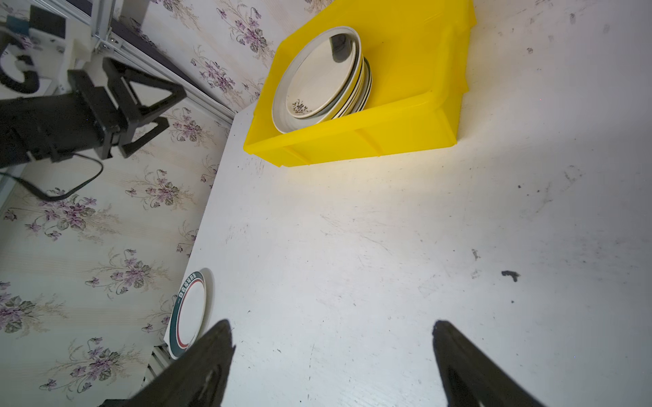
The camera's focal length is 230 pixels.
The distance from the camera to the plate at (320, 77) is 39.9 cm.
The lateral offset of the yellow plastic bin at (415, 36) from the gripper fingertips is 14.0 cm to the right.
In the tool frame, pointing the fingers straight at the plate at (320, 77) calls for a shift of 1.2 cm to the left and 9.1 cm up.
